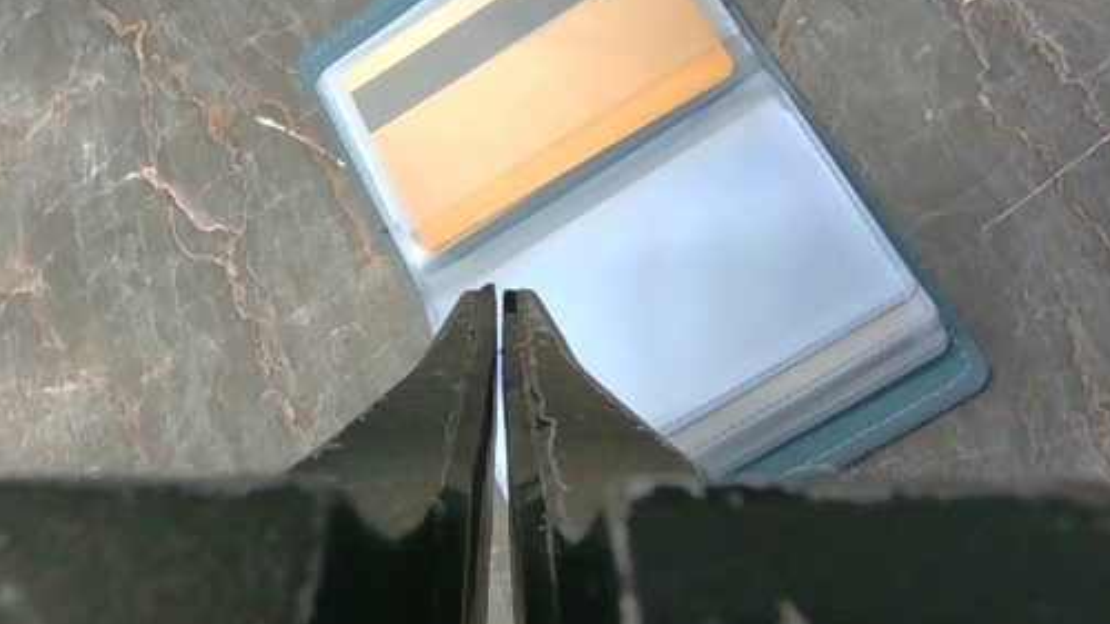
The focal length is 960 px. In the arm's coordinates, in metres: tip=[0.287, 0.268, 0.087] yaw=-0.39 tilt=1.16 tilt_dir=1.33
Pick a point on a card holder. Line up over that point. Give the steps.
Card holder: pixel (682, 254)
Spot straight below the gripper: (606, 352)
Error right in the picture ≈ 0.020 m
Error up in the picture ≈ 0.019 m
Picture right, in the arm's axes = (cos(yaw), sin(yaw)) = (cos(-0.39), sin(-0.39)) = (0.925, -0.380)
Picture up, in the arm's axes = (-sin(yaw), cos(yaw)) = (0.380, 0.925)
Move = error right × picture right + error up × picture up = 0.020 × (0.925, -0.380) + 0.019 × (0.380, 0.925) = (0.026, 0.010) m
Target = tip + move = (0.287, 0.268) + (0.026, 0.010) = (0.313, 0.278) m
Distance to move = √(0.026² + 0.010²) = 0.028 m
Already lined up (within 0.02 m)? 0.028 ≥ 0.02, so no
